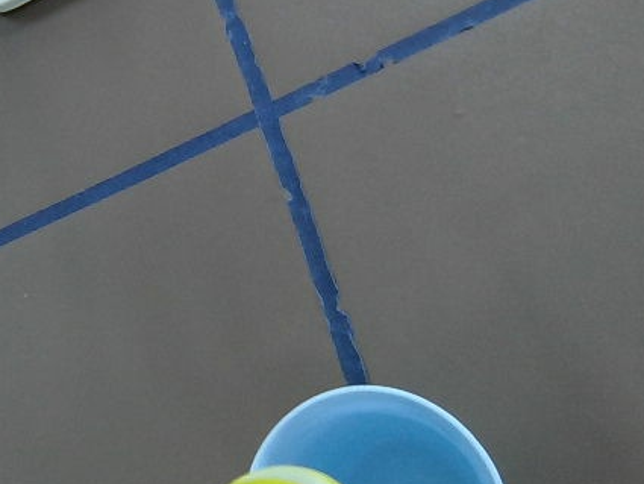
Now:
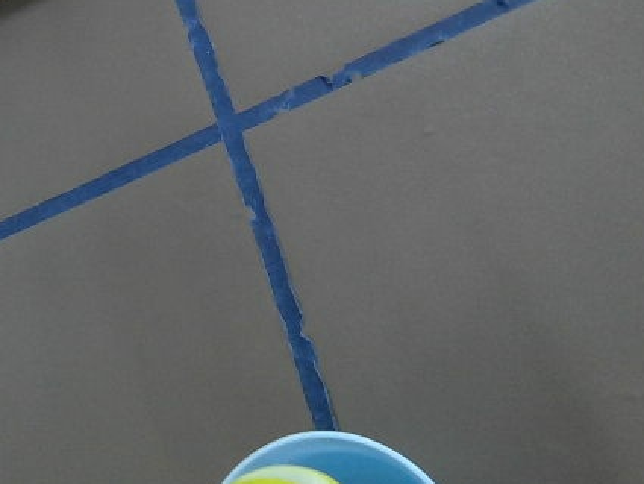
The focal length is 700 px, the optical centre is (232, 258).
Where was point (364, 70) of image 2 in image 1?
[396, 56]
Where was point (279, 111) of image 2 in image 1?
[314, 97]
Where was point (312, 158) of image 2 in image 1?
[346, 141]
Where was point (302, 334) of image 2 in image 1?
[338, 309]
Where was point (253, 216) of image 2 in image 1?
[290, 197]
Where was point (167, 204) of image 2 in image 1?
[207, 187]
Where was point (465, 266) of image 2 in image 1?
[496, 241]
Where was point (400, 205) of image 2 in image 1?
[432, 184]
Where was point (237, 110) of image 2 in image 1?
[273, 96]
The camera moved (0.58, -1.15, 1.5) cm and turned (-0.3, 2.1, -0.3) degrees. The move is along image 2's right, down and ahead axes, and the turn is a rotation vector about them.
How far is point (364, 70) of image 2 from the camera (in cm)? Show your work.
Match in image 1: (396, 56)
Lens distortion: small
With the camera's turn undone = (396, 56) rotated by (0.3, -2.1, 0.3) degrees = (370, 54)
Disparity in y = 54 - 70 = -16 px
Pixels from centre = 54 - 258 = -204 px
Depth = (focal length * move down - pixels from centre * move ahead) / disparity = (700 * (-1.15) - (-204) * 1.5) / (-16) = (-805 - (-306)) / (-16) = -499 / (-16) = 31.2 cm
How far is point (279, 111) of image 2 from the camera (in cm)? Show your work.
Match in image 1: (314, 97)
Lens distortion: small
With the camera's turn undone = (314, 97) rotated by (0.3, -2.1, 0.3) degrees = (289, 94)
Disparity in y = 94 - 111 = -17 px
Pixels from centre = 94 - 258 = -164 px
Depth = (focal length * move down - pixels from centre * move ahead) / disparity = (700 * (-1.15) - (-164) * 1.5) / (-17) = (-805 - (-246)) / (-17) = -559 / (-17) = 32.9 cm
